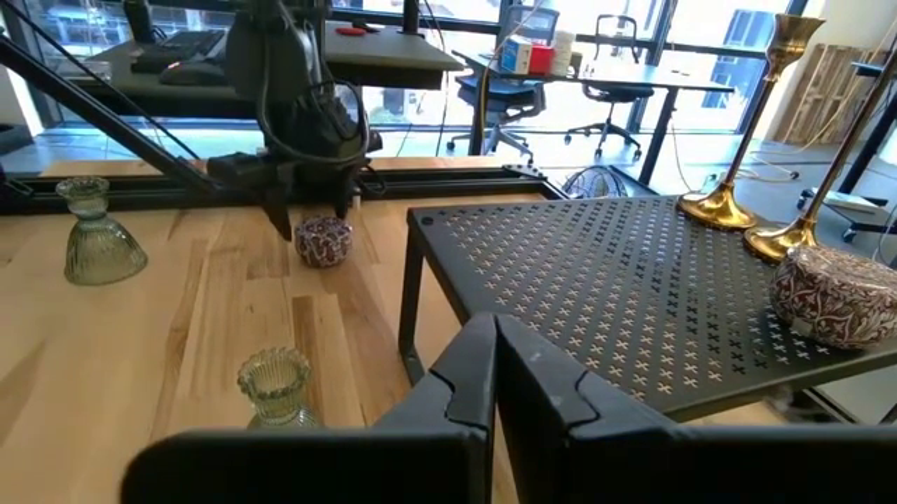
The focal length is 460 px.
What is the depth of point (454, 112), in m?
3.511
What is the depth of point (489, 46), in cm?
350.2
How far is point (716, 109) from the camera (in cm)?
446.9
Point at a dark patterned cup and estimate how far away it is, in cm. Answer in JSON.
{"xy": [325, 231], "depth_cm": 49.2}
